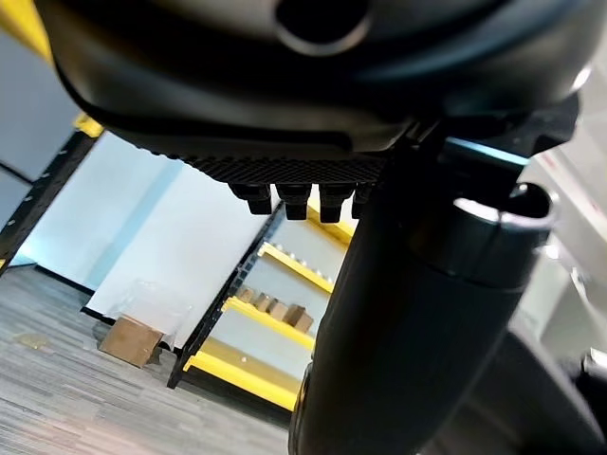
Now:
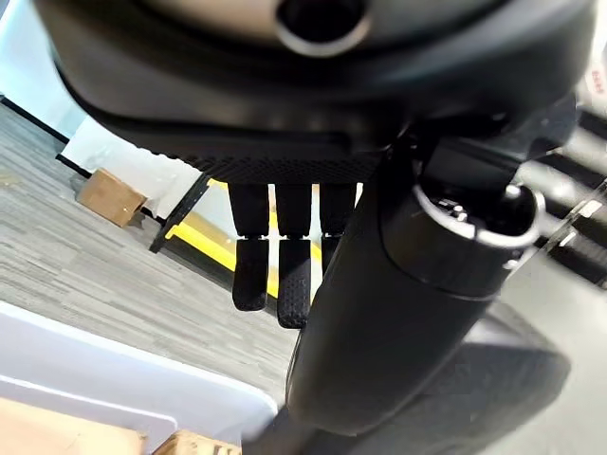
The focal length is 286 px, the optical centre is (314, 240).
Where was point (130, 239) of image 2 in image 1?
[149, 379]
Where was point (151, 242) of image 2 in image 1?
[168, 376]
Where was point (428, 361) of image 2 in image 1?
on the gripper
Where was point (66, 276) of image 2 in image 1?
[90, 435]
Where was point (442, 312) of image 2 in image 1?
on the gripper
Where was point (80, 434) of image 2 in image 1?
out of view
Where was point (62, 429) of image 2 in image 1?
out of view
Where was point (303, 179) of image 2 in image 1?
on the gripper
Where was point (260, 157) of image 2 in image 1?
on the gripper
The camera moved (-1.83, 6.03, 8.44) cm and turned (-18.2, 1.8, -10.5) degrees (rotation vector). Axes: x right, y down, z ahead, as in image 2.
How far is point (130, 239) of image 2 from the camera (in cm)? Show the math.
Same point in image 1: (149, 379)
Lens distortion: small
Without the rotation = (149, 379) rotated by (18.2, -1.8, 10.5) degrees = (137, 251)
Parallax in y = 251 − 239 = 12 px
Pixels from centre = 251 − 240 = 11 px
Depth = (focal length × move down − pixels from centre × move ahead) ÷ parallax = (286 × 6.03 − 11 × 8.44) ÷ 12 = (1724.58 − 92.84) ÷ 12 = 1631.74 ÷ 12 = 136.0 cm
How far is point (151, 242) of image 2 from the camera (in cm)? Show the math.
Same point in image 1: (168, 376)
Lens distortion: small
Without the rotation = (168, 376) rotated by (18.2, -1.8, 10.5) degrees = (155, 251)
Parallax in y = 251 − 242 = 9 px, too small to triangulate
Estimated depth ≈ 149.9 cm
